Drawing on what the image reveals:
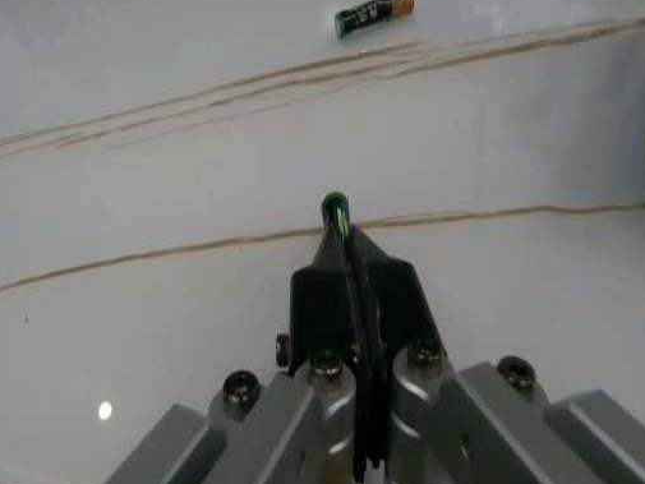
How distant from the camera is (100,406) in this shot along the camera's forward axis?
126 millimetres

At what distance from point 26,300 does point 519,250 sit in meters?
0.18

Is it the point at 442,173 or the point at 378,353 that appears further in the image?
the point at 442,173

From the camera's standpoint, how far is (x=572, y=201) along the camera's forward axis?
6.03 inches

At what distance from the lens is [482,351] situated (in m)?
0.13

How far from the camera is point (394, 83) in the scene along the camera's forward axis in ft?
0.66

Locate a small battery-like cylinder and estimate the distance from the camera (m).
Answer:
(373, 12), 0.220 m

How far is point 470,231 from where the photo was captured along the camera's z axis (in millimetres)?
150

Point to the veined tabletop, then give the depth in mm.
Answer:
(88, 272), 154 mm

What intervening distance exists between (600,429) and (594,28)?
19.3 centimetres

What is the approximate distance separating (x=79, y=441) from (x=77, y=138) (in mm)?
124

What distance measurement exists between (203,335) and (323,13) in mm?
166

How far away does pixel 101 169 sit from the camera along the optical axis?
186mm

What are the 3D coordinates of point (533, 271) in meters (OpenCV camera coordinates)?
(0.069, 0.007, 0.139)

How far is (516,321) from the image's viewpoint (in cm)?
13.0

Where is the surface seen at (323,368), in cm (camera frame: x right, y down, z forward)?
(0.0, 2.0, 8.6)

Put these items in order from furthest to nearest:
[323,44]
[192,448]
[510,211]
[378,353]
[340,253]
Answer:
[323,44], [510,211], [340,253], [378,353], [192,448]

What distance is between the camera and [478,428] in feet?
0.24
